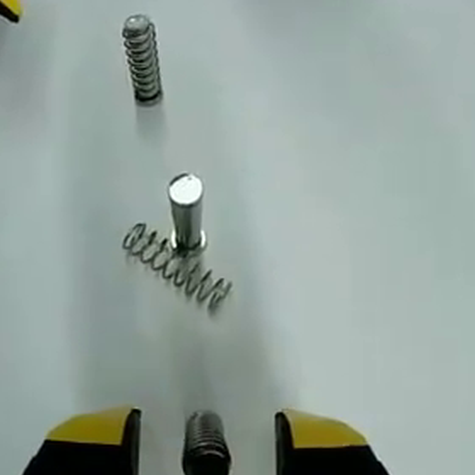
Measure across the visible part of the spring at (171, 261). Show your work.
Physical size: about 5.5 cm
Edge pixels: (129, 232), (224, 298)
Size in pixels = sqrt((224 - 129)^2 + (298 - 232)^2) = 116 px
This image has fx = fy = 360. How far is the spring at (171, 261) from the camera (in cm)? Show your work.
Distance from the camera = focal length * physical size / size in pixels = 360 * 5.5 / 116 = 17.1 cm
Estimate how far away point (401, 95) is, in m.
0.202
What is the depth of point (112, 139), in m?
0.187
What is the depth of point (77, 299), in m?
0.164
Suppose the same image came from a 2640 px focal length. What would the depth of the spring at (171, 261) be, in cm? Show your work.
Distance from the camera = focal length * physical size / size in pixels = 2640 * 5.5 / 116 = 125.2 cm
